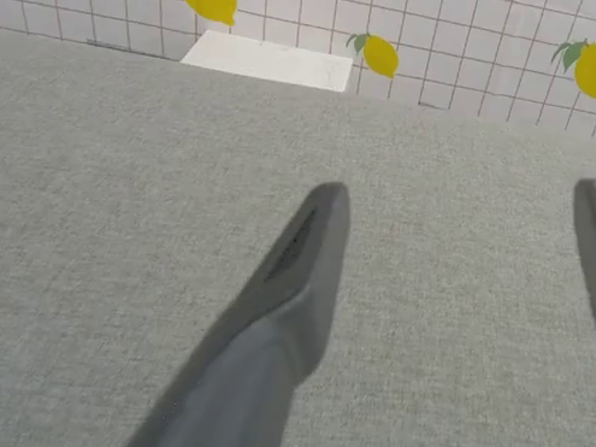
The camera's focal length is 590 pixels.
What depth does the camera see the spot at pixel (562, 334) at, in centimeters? About 23.3 centimeters from the camera.
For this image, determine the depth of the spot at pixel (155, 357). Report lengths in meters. 0.224 meters or so.
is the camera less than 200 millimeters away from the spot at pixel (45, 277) no
